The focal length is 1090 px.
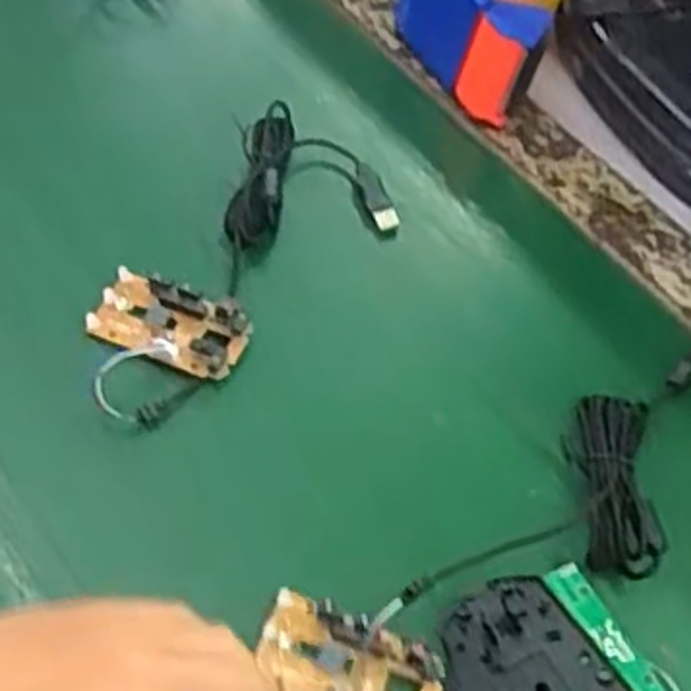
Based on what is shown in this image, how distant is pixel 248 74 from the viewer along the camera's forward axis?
2.366 feet

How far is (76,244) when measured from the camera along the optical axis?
64.2 centimetres

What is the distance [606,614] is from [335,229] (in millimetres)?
270

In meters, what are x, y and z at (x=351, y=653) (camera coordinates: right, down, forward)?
(0.002, 0.135, 0.472)

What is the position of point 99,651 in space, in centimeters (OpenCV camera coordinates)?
(-9.2, 11.4, 39.8)

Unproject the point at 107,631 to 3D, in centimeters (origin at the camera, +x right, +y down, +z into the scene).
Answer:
(-9.2, 11.0, 40.9)

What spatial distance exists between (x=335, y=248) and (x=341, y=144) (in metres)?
0.082

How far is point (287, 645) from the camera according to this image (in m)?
0.470

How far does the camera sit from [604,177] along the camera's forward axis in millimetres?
682

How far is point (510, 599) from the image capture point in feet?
1.585

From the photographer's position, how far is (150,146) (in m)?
0.686

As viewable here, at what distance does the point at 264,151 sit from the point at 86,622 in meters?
0.322

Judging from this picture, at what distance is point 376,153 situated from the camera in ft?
2.218

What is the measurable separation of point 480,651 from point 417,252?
253 mm

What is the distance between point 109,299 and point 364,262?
150 millimetres

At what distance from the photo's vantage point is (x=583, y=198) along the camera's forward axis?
67.1 centimetres

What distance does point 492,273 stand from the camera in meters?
0.649

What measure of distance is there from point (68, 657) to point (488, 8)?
464 millimetres
